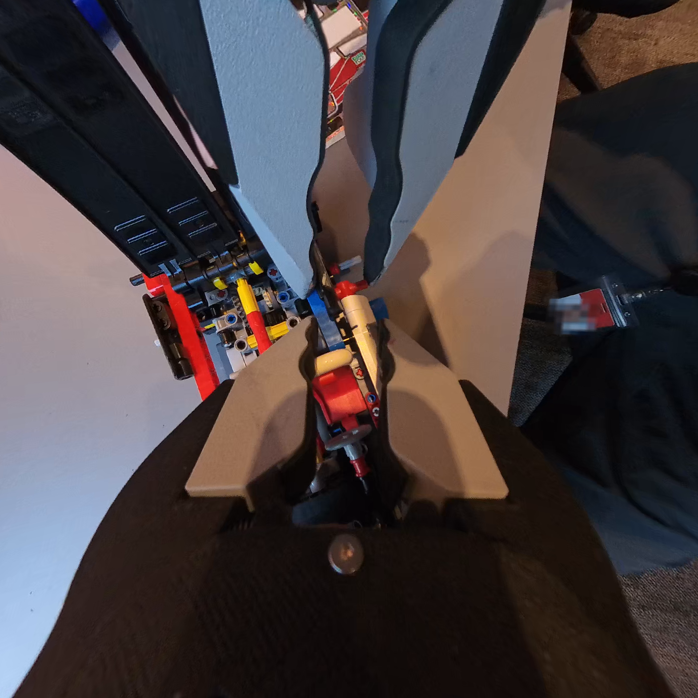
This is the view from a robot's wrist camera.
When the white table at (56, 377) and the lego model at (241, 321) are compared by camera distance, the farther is the white table.
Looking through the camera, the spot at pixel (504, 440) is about 7.4 centimetres away.
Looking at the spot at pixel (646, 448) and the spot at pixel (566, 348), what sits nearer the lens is the spot at pixel (646, 448).
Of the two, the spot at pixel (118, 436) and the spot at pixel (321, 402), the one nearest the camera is the spot at pixel (321, 402).
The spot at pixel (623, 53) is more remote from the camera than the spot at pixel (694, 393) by 71.2 centimetres.
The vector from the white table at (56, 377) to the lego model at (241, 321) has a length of 14.6 centimetres.
